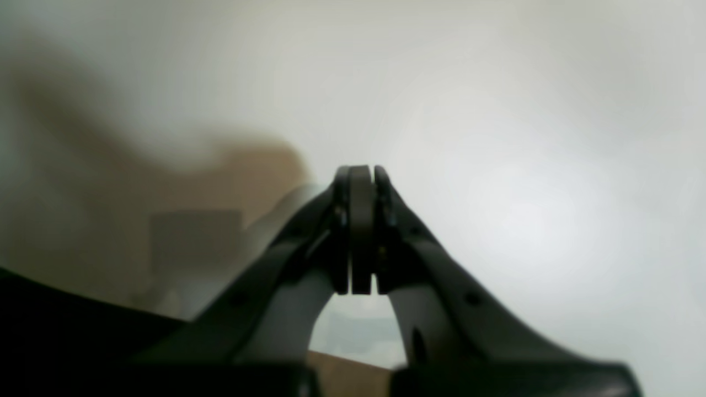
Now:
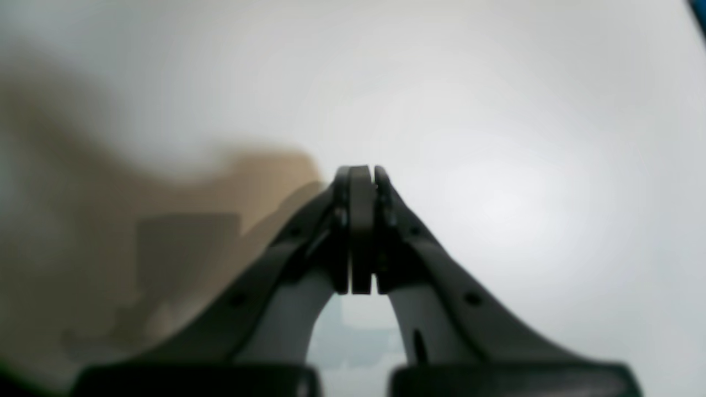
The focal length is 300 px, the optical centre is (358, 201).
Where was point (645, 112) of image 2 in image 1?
out of view
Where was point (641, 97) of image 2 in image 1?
out of view
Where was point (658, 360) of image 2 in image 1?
out of view
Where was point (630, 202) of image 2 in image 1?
out of view
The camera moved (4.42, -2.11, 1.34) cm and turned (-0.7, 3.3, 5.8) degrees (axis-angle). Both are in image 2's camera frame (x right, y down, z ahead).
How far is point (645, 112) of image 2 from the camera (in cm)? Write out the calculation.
Same point in image 1: out of view, so can't triangulate
Estimated depth ≈ 16.1 cm
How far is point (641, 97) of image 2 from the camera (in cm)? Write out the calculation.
Same point in image 1: out of view, so can't triangulate
Estimated depth ≈ 16.0 cm
